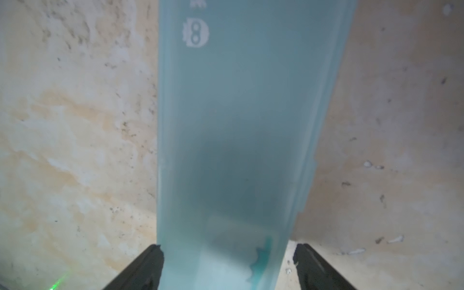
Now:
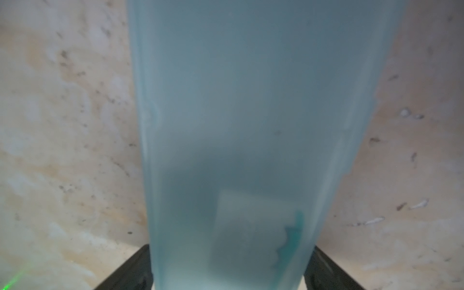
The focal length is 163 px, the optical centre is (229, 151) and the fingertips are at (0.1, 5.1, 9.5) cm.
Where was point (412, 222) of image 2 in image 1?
[392, 255]
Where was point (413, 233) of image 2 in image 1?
[395, 266]
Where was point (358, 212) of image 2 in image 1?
[340, 243]
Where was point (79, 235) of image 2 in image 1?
[118, 246]
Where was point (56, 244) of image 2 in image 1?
[101, 252]
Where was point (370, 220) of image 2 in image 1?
[352, 251]
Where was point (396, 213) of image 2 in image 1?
[376, 246]
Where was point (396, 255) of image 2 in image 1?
[384, 286]
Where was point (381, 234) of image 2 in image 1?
[365, 264]
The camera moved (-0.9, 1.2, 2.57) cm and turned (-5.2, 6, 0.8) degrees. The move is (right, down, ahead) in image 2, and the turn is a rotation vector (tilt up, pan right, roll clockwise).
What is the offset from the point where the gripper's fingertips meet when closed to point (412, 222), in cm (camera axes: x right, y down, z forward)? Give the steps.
Same point in image 1: (392, 255)
Lens distortion: small
Without the rotation = (392, 255) rotated by (5.2, -6, -0.8) degrees = (356, 226)
Parallax in x = 356 - 412 = -56 px
Pixels from centre = 356 - 229 = 127 px
Depth = (focal length * move right - pixels from centre * move ahead) / parallax = (163 * (-0.9) - 127 * 2.57) / (-56) = (-146.7 - 326.39) / (-56) = -473.09 / (-56) = 8.4 cm
Right of the camera ≈ 9.5 cm
Down from the camera ≈ 3.4 cm
From the fingertips = (right, down, depth) - fingertips = (9.5, 3.4, 8.4) - (0.1, 5.1, 9.5) = (9.4, -1.7, -1.1) cm
If I closed now, would that point be between the fingertips? no
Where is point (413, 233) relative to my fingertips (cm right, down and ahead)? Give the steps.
Same point in image 1: (395, 266)
Lens distortion: small
Without the rotation = (395, 266) rotated by (5.2, -6, -0.8) degrees = (357, 234)
Parallax in x = 357 - 413 = -56 px
Pixels from centre = 357 - 229 = 128 px
Depth = (focal length * move right - pixels from centre * move ahead) / parallax = (163 * (-0.9) - 128 * 2.57) / (-56) = (-146.7 - 328.96) / (-56) = -475.66 / (-56) = 8.5 cm
Right of the camera ≈ 9.7 cm
Down from the camera ≈ 4.0 cm
From the fingertips = (right, down, depth) - fingertips = (9.7, 4.0, 8.5) - (0.1, 5.1, 9.5) = (9.6, -1.1, -1.0) cm
If I closed now, would that point be between the fingertips? no
